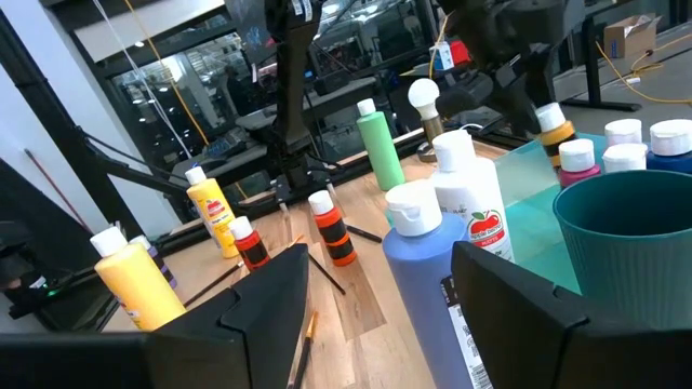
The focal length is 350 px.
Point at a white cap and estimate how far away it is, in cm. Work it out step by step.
Position in the image: (412, 199)
Opposite edges: (406, 183), (421, 233)
Apparent size = √((421 - 406)² + (233 - 183)²) = 52 px
Real size ≈ 3.0 cm
Distance = focal length · real size / apparent size = 350 · 3.0 / 52 = 20.2 cm
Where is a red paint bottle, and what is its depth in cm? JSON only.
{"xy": [249, 241], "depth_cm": 46.5}
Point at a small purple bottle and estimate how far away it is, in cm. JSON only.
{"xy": [424, 236], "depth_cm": 19.3}
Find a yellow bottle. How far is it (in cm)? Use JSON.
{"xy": [128, 271], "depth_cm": 36.8}
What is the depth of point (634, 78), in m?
3.081
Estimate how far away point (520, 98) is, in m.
0.359
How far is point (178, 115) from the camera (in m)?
3.413
